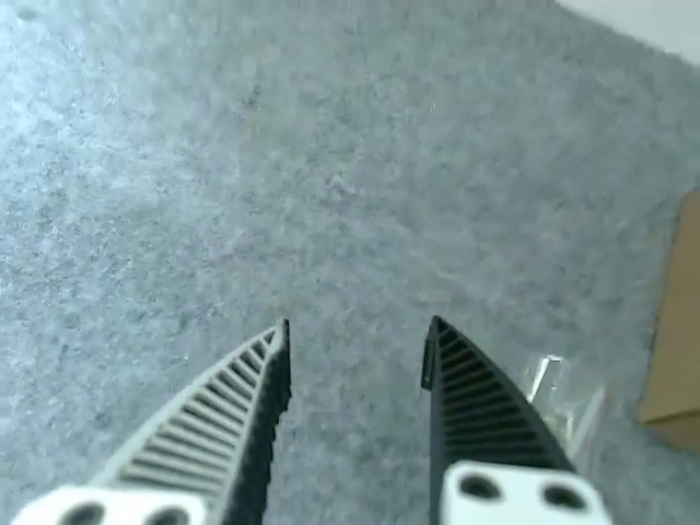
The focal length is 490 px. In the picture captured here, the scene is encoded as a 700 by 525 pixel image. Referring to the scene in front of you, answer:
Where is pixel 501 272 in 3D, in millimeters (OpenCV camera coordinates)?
(78, 1, 254)

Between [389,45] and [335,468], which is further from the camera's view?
[389,45]

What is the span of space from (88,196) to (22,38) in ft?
0.409

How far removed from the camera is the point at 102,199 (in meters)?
0.247

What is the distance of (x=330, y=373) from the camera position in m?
0.221

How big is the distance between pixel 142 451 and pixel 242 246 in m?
0.167

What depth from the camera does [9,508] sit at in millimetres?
187

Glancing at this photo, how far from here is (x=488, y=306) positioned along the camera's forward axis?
0.245 metres

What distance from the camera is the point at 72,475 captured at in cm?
19.4

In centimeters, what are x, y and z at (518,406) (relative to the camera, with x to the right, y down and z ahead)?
(3.3, 2.7, 9.8)

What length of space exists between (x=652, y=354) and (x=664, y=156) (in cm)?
13.2

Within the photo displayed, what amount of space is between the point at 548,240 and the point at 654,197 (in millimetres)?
73

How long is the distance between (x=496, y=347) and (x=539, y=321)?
0.028m

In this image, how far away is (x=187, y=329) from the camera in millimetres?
227

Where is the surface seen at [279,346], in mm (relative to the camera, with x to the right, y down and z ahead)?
(-17, 18, 121)

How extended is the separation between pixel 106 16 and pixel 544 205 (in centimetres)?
28.5

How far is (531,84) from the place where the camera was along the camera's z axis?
31.6cm

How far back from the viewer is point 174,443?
0.088 metres

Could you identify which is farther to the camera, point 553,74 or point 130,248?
point 553,74

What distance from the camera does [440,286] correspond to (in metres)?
0.248

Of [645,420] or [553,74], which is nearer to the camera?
[645,420]
